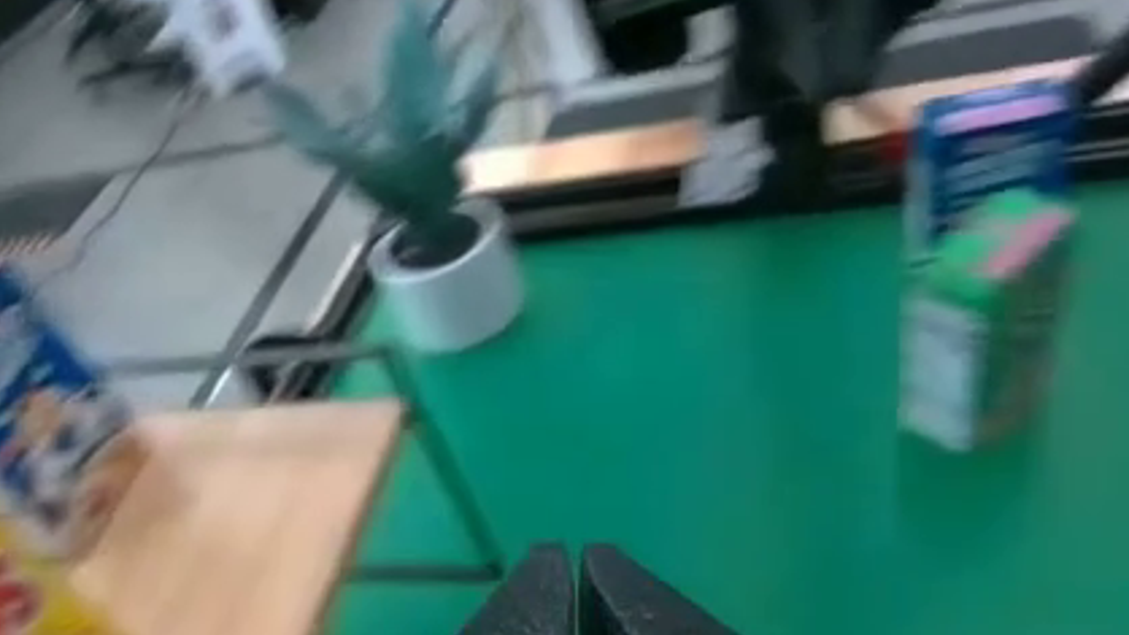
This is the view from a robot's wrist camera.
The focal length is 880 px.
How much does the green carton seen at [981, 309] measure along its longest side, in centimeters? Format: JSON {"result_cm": 13.3}
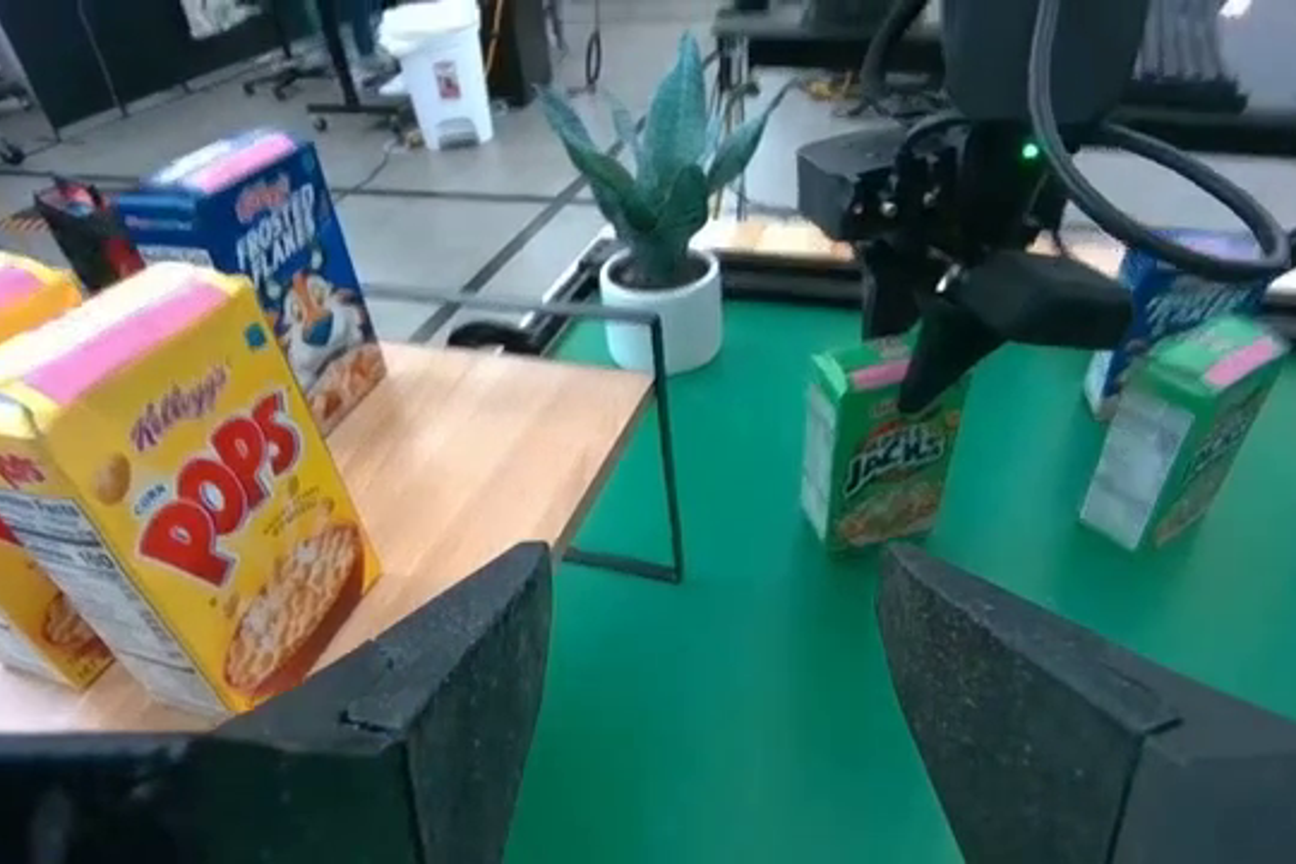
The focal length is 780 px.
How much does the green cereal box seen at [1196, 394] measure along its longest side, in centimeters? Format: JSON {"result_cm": 13.6}
